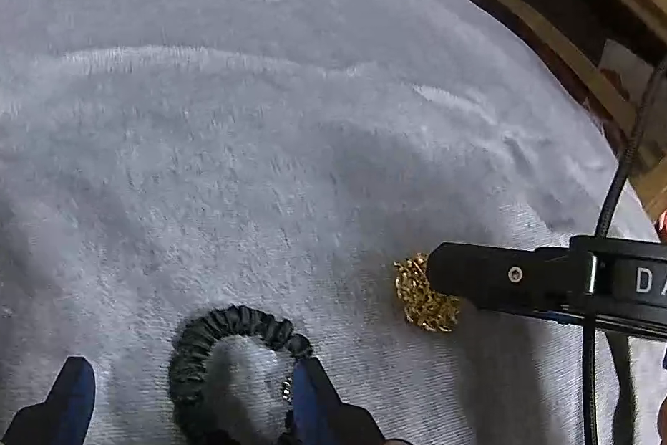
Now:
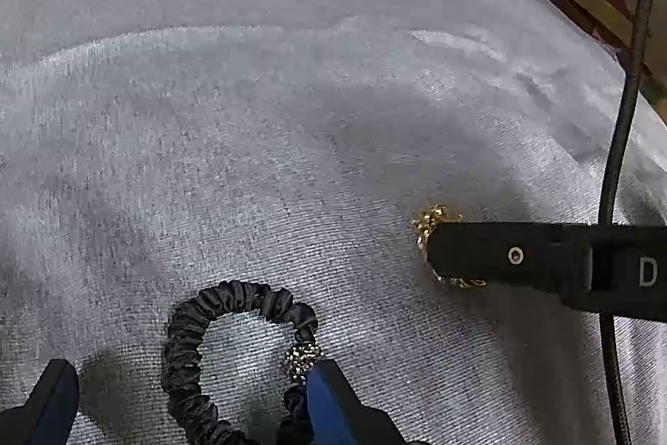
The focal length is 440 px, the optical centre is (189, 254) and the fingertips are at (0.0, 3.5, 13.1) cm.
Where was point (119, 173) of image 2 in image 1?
[135, 182]
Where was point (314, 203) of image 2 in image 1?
[311, 237]
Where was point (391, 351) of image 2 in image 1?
[366, 379]
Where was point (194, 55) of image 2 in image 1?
[212, 77]
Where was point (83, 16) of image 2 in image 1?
[106, 17]
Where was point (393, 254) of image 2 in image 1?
[376, 294]
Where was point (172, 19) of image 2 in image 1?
[194, 37]
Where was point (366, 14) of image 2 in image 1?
[377, 62]
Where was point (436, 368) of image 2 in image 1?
[402, 399]
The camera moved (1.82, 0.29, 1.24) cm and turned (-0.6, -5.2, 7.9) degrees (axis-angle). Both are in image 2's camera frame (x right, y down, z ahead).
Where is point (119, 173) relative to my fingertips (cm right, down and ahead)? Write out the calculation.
In image 1: (135, 182)
Lens distortion: small
Without the rotation = (135, 182) rotated by (0.6, 5.2, -7.9) degrees = (165, 183)
Shift in x = 165 - 119 = 46 px
Pixels from centre = 165 - 189 = -24 px
Depth = (focal length · move right - pixels from centre · move ahead) / shift = (440 · 1.82 - (-24) · 1.24) / 46 = (800.8 - (-29.76)) / 46 = 830.56 / 46 = 18.1 cm
Right of the camera = (x - centre x) · depth / focal length = (119 - 189) · 18.1 / 440 = -2.9 cm
Down from the camera = (y - centre y) · depth / focal length = (173 - 254) · 18.1 / 440 = -3.3 cm
Offset = (right, down, depth) - fingertips = (-2.9, -3.3, 18.1) - (0.0, 3.5, 13.1) = (-2.9, -6.8, 5.0) cm
Between the fingers? no
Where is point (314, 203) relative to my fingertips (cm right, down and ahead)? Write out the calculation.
In image 1: (311, 237)
Lens distortion: small
Without the rotation = (311, 237) rotated by (0.6, 5.2, -7.9) degrees = (351, 212)
Shift in x = 351 - 314 = 37 px
Pixels from centre = 351 - 189 = 162 px
Depth = (focal length · move right - pixels from centre · move ahead) / shift = (440 · 1.82 - 162 · 1.24) / 37 = (800.8 - 200.88) / 37 = 599.92 / 37 = 16.2 cm
Right of the camera ≈ 4.8 cm
Down from the camera ≈ -1.9 cm
Offset = (right, down, depth) - fingertips = (4.8, -1.9, 16.2) - (0.0, 3.5, 13.1) = (4.8, -5.4, 3.1) cm
Between the fingers? no
